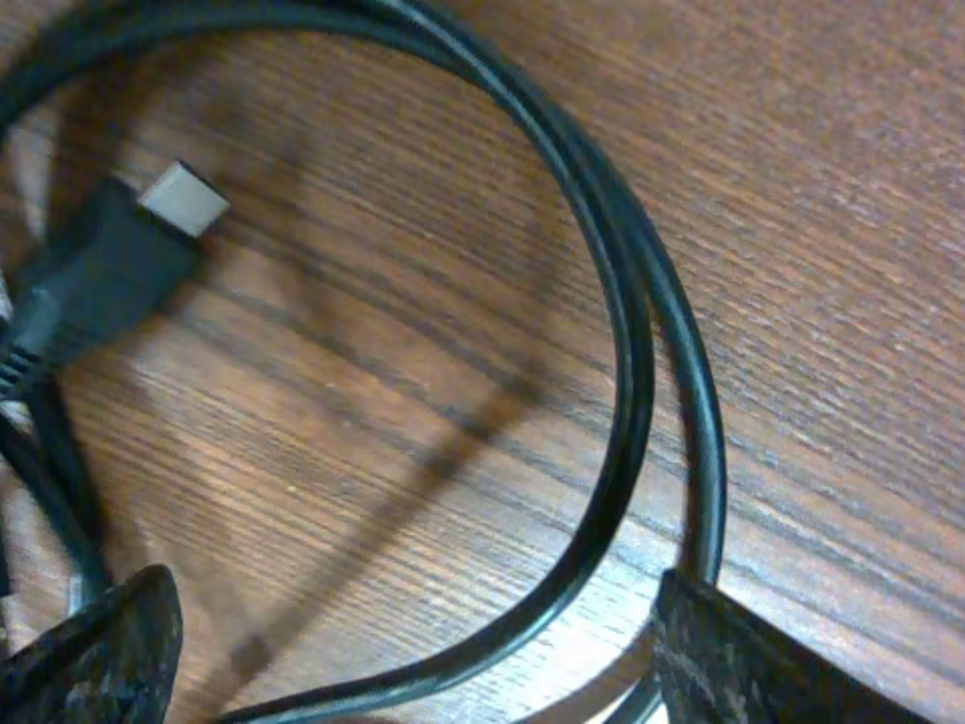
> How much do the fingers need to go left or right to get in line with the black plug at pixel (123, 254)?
2.0 in left
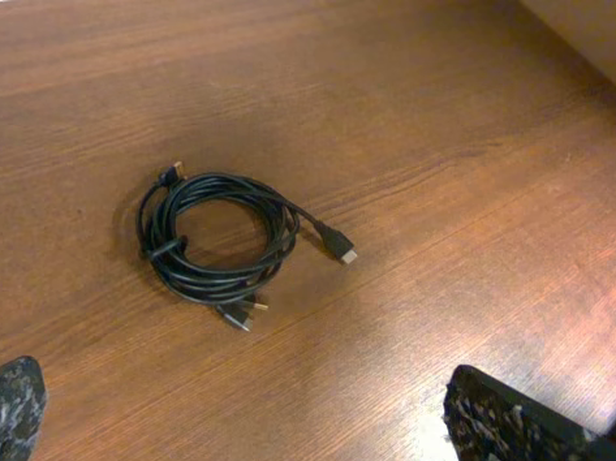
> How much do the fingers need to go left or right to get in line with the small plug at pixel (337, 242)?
3.3 in right
